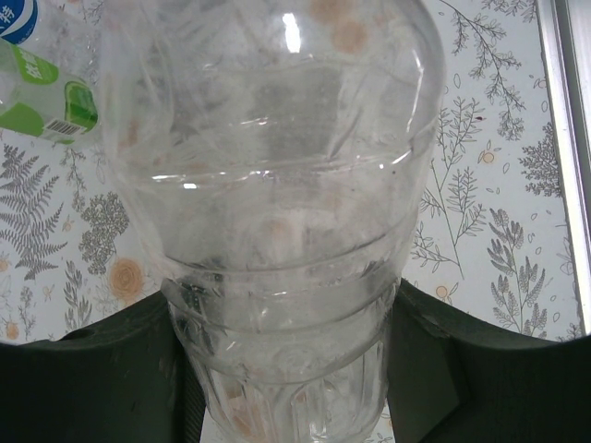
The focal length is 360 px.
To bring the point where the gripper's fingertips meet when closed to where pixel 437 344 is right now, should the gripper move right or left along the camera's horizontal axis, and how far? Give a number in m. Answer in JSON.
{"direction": "right", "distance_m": 0.028}

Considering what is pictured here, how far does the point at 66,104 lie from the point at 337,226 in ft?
0.84

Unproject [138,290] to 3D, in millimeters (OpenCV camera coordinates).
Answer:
(-151, 67, 353)

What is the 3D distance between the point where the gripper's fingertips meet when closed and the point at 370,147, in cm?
16.3

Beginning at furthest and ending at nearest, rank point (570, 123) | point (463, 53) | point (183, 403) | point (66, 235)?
point (66, 235)
point (463, 53)
point (570, 123)
point (183, 403)

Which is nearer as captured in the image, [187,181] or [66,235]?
[187,181]

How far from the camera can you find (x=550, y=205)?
10.16 inches

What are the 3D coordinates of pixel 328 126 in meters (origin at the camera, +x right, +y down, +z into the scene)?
(0.028, -0.075, 0.284)

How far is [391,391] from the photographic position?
11.1 cm

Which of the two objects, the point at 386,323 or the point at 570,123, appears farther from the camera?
the point at 570,123

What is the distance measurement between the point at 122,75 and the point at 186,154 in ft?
0.35

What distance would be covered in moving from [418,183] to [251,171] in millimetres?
132

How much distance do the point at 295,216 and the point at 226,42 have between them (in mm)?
157

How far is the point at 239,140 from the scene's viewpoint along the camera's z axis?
29.8cm

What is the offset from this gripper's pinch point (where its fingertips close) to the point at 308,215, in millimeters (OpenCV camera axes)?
(12, -24, 137)

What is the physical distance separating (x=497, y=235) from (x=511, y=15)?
16.6cm

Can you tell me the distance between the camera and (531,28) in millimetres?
265

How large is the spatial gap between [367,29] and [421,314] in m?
0.26

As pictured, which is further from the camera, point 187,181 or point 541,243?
point 187,181

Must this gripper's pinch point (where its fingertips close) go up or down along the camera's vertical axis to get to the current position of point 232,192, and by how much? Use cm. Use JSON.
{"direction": "up", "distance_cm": 4.3}

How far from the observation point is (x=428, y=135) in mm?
279

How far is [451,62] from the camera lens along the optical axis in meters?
0.28

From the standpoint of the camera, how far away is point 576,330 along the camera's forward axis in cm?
25.1

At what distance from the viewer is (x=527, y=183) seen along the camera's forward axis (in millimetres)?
263

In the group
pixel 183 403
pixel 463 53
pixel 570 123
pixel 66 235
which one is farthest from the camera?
pixel 66 235

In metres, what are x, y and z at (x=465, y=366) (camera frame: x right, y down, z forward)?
(0.029, 0.024, 0.060)

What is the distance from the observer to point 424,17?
0.29 m
